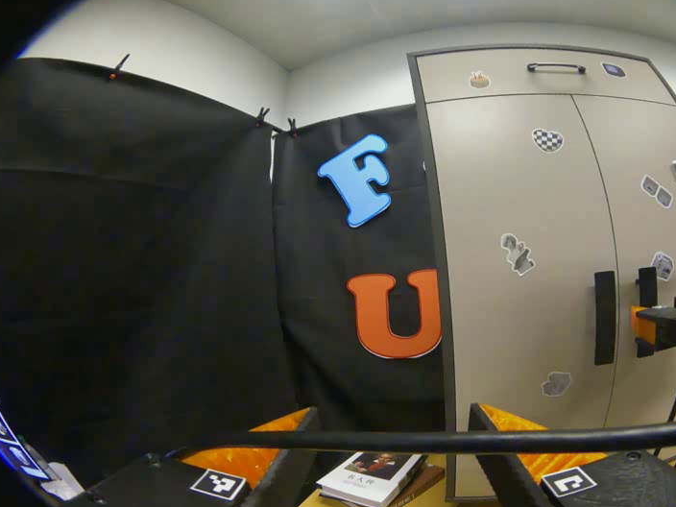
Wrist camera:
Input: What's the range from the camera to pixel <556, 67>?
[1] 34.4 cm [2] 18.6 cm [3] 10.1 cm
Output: [1]
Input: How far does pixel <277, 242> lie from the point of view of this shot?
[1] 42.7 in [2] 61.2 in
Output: [1]
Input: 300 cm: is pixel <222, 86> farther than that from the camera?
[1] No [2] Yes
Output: [1]
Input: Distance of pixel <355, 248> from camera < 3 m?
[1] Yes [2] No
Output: [1]
